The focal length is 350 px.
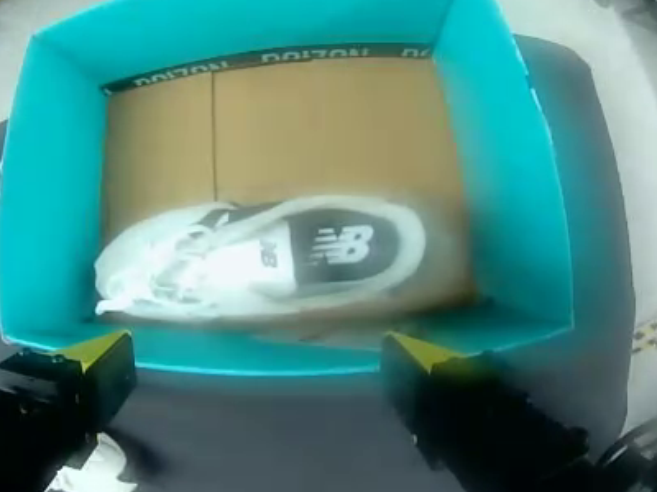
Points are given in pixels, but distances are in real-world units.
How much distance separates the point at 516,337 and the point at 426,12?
0.283m

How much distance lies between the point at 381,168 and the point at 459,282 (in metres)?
0.136

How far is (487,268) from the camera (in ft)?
0.990

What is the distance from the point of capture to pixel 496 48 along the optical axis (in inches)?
8.34

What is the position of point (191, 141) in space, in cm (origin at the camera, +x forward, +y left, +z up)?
(33.1, 14.2, 10.9)

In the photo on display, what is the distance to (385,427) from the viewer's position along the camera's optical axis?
32.7 centimetres

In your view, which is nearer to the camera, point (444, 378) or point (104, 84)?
point (444, 378)

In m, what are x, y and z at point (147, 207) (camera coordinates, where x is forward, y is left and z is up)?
(0.325, 0.188, 0.038)

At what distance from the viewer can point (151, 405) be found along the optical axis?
1.057 feet

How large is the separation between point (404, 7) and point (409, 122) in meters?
0.118

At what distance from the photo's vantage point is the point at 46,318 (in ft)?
0.738

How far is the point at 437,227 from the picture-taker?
12.97 inches

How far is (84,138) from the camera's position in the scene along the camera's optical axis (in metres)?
0.287

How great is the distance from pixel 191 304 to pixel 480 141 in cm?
27.8

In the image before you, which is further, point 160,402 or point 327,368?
point 160,402

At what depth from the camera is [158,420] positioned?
1.055ft

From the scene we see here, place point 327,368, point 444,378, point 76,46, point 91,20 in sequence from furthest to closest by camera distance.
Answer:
point 76,46
point 91,20
point 327,368
point 444,378

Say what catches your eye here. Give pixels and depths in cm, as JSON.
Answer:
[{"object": "boxed shoe", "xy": [265, 258], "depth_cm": 23.6}]
